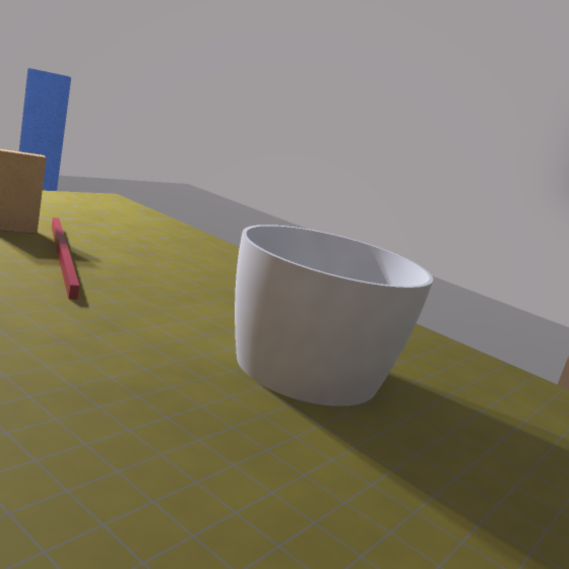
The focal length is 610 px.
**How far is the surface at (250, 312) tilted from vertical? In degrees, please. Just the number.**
10

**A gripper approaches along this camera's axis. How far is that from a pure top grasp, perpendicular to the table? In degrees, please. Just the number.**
74

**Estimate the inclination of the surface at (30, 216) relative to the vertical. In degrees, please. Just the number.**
0

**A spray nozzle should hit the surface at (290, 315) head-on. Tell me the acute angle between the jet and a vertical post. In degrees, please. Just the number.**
83

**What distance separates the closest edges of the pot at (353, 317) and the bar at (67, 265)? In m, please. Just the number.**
0.18

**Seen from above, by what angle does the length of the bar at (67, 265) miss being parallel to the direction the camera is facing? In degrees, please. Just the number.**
27

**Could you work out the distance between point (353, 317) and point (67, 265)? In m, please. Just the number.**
0.37

